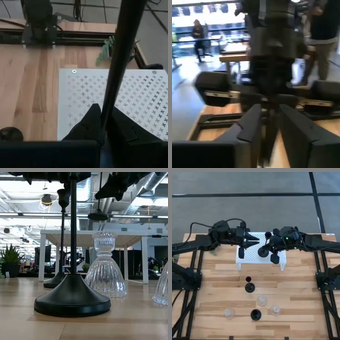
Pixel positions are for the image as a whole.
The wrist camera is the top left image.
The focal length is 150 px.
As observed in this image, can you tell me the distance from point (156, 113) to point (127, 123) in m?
0.21

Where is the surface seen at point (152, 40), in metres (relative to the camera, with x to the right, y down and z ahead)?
(1.010, -0.639, 2.187)

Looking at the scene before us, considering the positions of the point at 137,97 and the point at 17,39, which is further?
the point at 17,39

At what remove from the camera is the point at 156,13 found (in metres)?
2.75

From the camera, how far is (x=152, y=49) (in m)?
2.05

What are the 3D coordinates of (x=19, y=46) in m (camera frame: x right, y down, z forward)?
(-0.236, -0.136, 0.561)

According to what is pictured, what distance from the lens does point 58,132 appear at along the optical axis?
0.724ft

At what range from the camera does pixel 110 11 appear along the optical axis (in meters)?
2.66

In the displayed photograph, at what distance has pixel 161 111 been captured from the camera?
0.847 ft

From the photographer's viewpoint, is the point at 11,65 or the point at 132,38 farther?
the point at 11,65

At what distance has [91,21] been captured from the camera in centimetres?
236.7

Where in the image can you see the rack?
(126, 102)

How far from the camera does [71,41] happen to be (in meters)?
0.59

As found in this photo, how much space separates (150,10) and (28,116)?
3.08 metres

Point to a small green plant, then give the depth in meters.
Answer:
(105, 51), 0.545 meters

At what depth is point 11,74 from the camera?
0.48 metres

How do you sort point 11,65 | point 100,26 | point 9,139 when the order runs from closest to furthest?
point 9,139
point 11,65
point 100,26

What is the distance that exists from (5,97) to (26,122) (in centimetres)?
10.1

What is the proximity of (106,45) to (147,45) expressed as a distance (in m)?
1.81
